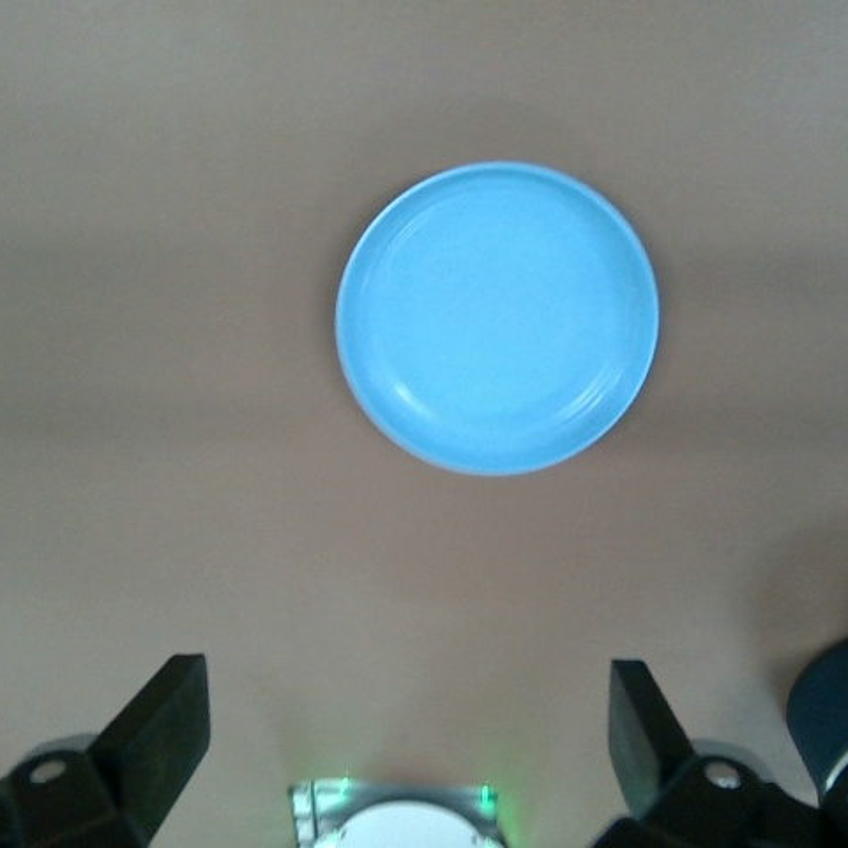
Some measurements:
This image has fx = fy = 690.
The blue plate measures 20 cm across.
The camera sees the blue plate at a depth of 43 cm.
